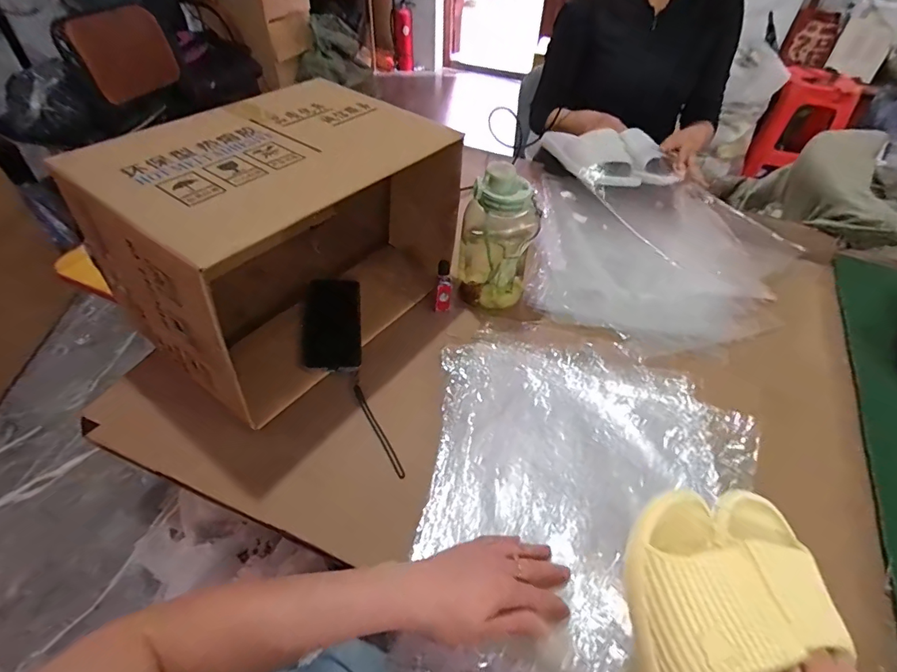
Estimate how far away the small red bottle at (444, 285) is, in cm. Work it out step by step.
Endpoints: (446, 260), (441, 312)
Real span: about 7.9 cm
Apparent span = sqrt((446 - 441)^2 + (312 - 260)^2) = 52 px
Focal length: about 460 px
Depth = focal length * real span / apparent span = 460 * 7.9 / 52 = 69.9 cm
